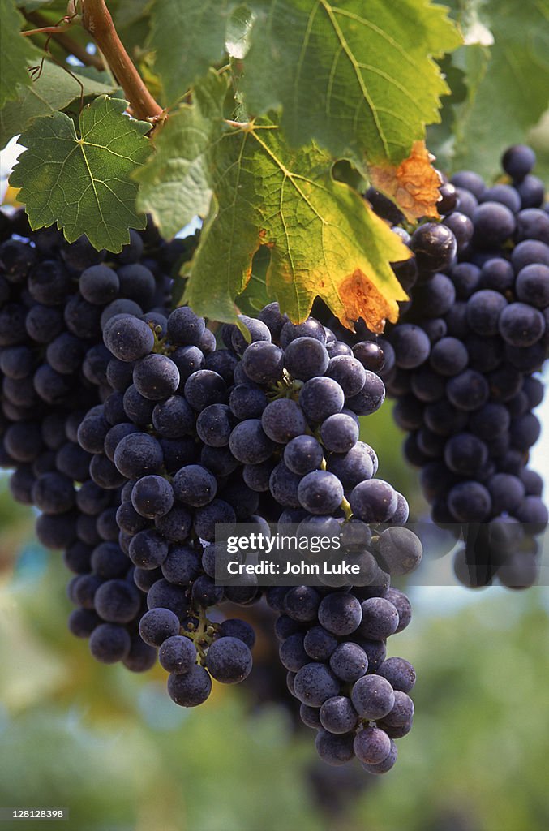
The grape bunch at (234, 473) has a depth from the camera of 17.8in.
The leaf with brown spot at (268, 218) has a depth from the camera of 17.3in.
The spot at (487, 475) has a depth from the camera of 23.4in.
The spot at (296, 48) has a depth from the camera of 15.7in.
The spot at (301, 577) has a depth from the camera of 16.8in.
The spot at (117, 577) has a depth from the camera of 20.4in.
